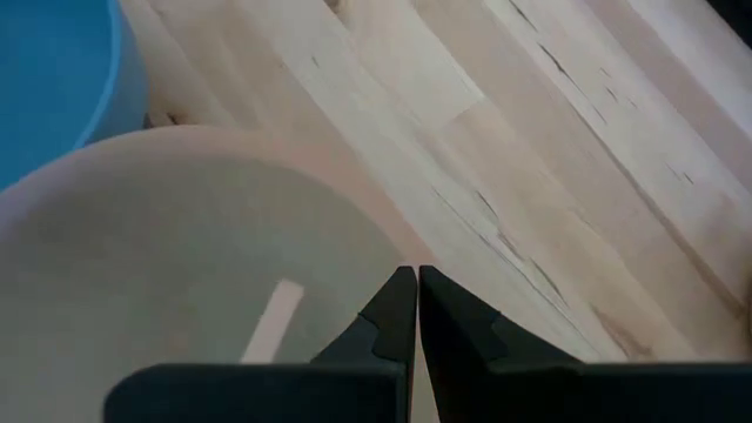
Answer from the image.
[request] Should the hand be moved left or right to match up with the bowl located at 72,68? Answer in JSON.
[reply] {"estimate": "left"}
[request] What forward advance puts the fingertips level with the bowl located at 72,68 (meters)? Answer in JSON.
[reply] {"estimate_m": 0.112}
